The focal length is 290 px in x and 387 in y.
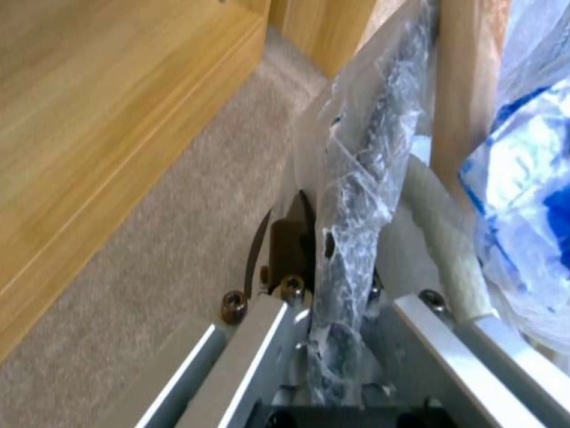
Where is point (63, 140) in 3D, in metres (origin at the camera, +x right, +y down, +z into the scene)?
(-0.282, -0.071, 0.368)

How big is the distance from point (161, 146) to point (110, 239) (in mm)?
125

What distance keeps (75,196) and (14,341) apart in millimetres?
152

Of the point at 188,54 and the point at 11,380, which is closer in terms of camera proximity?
the point at 11,380

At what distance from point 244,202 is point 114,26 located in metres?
0.277

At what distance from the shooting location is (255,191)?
0.506 m

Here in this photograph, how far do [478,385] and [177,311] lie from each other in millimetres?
409

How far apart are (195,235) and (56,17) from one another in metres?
0.302

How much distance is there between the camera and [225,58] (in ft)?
1.573

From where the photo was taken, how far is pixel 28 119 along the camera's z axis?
36.3 cm

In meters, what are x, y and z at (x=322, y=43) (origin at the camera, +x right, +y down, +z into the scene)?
(0.075, -0.256, 0.588)

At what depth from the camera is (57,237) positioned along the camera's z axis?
0.337 meters

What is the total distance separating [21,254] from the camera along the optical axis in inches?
12.52

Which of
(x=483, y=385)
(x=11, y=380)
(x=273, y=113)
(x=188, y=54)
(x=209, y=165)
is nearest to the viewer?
(x=483, y=385)

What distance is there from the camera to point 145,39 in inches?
17.41

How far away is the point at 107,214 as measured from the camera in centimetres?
39.8

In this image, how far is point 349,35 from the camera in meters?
0.541

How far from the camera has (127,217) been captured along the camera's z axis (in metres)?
0.438

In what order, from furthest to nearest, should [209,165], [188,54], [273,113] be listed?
[273,113], [209,165], [188,54]

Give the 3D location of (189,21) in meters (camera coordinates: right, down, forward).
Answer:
(-0.156, -0.235, 0.477)

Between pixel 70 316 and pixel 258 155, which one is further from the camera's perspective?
pixel 258 155

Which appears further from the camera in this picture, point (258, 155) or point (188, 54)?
point (258, 155)

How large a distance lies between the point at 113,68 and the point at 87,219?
168 millimetres
